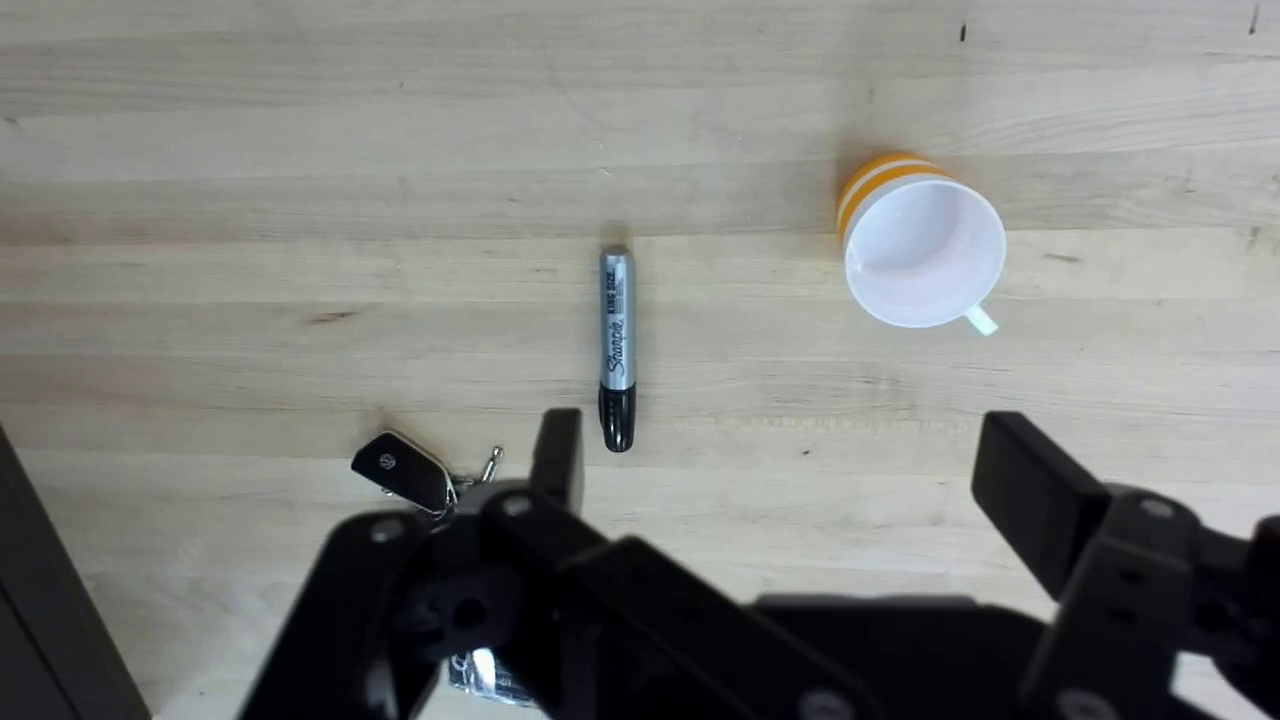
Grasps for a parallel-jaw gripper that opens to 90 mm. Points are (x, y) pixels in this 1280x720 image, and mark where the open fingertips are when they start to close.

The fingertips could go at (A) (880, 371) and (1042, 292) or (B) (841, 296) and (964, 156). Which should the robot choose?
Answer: B

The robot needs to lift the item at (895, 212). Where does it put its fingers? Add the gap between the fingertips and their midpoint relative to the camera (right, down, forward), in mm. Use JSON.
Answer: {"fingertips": [[827, 266], [975, 171]], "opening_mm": 90, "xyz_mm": [140, -79, 406]}

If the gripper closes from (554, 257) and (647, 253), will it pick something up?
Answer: No

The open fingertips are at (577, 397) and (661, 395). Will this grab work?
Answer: Yes

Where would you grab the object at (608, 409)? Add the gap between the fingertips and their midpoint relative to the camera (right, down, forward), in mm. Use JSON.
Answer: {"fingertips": [[590, 347], [652, 352]], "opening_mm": 41, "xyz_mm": [-15, -8, 477]}

